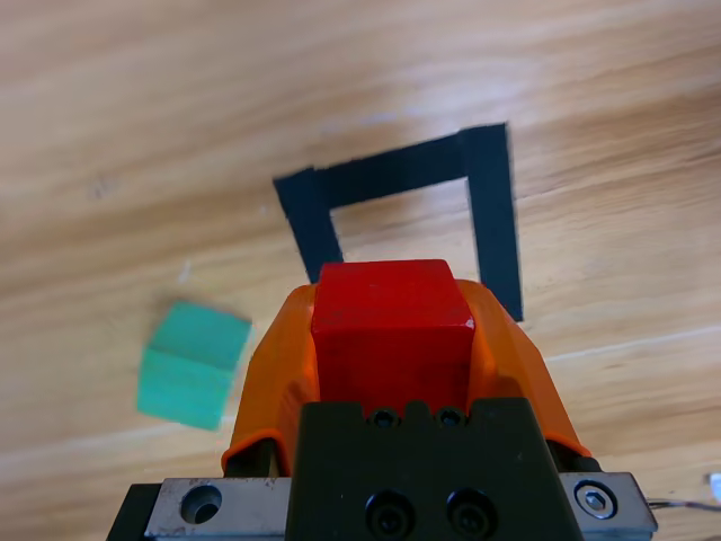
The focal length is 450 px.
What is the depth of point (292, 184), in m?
0.197
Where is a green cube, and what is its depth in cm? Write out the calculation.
Location: (192, 355)
Endpoints: (171, 419), (208, 308)
Size in the image = √((208 - 171)² + (419 - 308)²) = 117 px
Actual size ≈ 5.6 cm
Distance = focal length × actual size / size in the image = 450 × 5.6 / 117 = 21.5 cm
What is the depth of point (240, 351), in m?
0.211
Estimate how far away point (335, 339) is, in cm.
11.0
